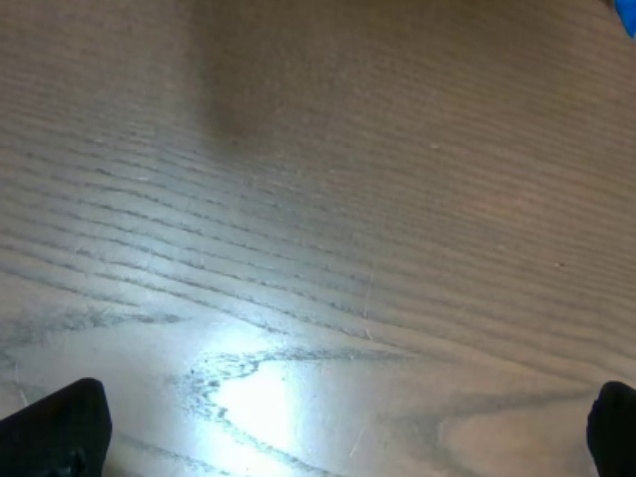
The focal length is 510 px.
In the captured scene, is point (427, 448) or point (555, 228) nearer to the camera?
point (555, 228)

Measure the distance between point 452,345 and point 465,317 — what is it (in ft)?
0.050

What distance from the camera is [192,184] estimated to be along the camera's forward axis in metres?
0.207

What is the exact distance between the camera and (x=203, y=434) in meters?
0.239

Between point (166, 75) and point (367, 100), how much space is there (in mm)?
79

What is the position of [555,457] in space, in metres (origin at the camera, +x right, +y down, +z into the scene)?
(0.129, 0.119, 0.269)

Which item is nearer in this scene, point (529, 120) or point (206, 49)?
point (206, 49)

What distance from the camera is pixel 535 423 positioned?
0.855 ft

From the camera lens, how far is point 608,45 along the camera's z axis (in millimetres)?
211

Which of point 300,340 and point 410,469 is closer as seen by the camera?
point 300,340

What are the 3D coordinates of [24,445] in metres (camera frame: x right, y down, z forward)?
(-0.044, 0.031, 0.079)

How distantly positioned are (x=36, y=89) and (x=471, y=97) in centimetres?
17.1

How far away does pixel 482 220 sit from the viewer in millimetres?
226

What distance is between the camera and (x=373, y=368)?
24.0cm

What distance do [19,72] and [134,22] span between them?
4.6 centimetres

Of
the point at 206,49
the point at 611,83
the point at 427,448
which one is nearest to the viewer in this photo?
the point at 206,49

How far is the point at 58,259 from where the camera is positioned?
0.210m

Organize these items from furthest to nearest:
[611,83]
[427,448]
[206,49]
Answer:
[427,448] > [611,83] > [206,49]

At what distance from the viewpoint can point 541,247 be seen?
0.766 ft

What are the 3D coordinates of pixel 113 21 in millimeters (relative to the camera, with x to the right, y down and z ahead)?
(-75, -80, 188)

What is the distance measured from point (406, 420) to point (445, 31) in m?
0.181

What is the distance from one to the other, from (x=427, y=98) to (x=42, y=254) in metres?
0.169

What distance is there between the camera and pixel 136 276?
0.215 meters
